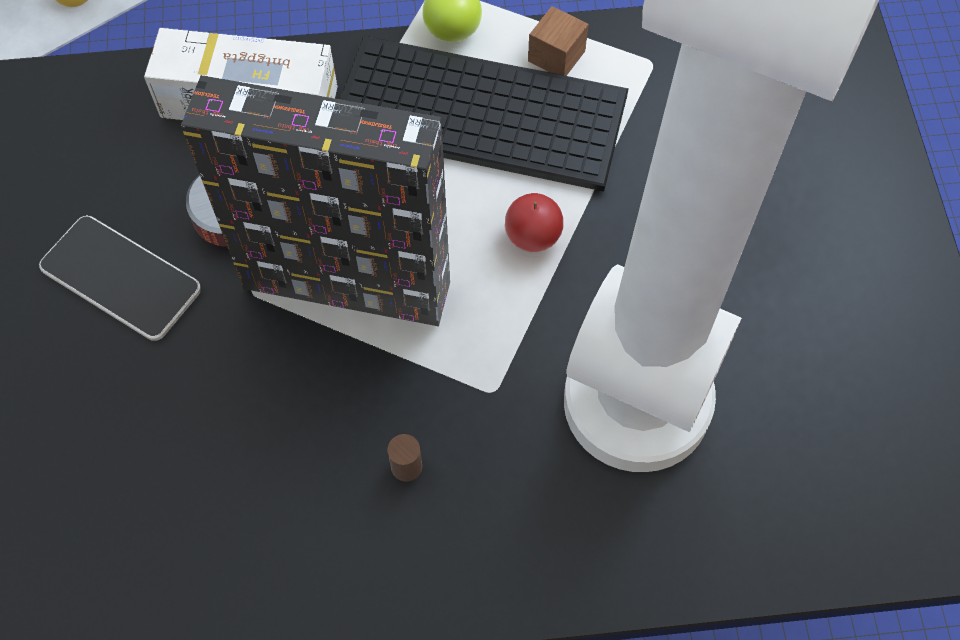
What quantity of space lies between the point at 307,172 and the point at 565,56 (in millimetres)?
418

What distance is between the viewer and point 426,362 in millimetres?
1173

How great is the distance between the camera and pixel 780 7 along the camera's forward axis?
2.092 ft

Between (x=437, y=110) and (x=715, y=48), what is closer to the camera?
(x=715, y=48)

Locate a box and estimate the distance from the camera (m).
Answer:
[325, 197], 1.012 m

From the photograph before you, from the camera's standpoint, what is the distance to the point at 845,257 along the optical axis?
1224mm

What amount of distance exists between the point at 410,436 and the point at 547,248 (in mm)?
250

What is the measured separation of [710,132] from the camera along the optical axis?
2.443ft

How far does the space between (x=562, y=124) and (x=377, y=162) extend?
38.1 cm

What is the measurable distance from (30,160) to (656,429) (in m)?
0.719

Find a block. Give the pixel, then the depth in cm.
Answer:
(557,42), 128.9 cm

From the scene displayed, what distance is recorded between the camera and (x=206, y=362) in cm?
117.5

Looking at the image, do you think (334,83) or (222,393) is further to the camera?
(334,83)

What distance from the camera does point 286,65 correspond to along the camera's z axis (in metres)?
1.246

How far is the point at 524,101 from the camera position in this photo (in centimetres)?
129.1

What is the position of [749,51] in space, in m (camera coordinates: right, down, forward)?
(0.149, -0.149, 0.665)

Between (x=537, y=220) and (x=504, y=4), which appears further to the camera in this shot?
(x=504, y=4)

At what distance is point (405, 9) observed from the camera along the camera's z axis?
7.215 ft

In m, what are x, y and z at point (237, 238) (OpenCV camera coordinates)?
(-0.225, -0.076, 1.113)
